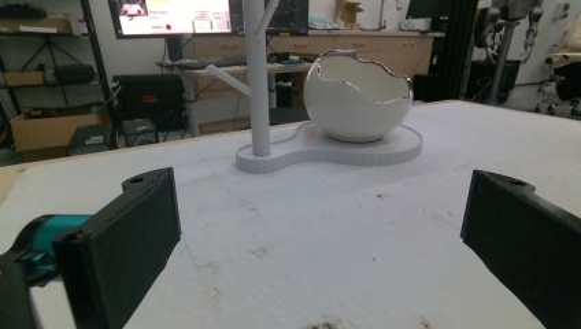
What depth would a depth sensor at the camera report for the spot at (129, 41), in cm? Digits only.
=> 261.9
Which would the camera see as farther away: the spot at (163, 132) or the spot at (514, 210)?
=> spot at (163, 132)
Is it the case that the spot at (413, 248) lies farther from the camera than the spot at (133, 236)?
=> Yes.
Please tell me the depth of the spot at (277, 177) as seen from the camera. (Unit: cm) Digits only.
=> 31.4
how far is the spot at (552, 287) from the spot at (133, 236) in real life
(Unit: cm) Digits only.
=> 9.3
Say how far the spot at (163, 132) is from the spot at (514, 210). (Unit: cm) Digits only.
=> 283.4
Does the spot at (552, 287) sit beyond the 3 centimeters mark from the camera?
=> Yes.
